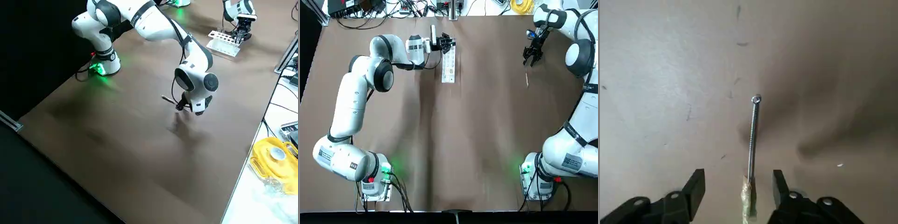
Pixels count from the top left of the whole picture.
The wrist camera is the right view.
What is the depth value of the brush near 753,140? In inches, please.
6.6 inches
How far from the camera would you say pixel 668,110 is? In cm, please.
17.0 centimetres
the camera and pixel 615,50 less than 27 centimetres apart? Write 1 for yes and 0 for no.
1
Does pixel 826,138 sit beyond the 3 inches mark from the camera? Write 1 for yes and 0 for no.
1
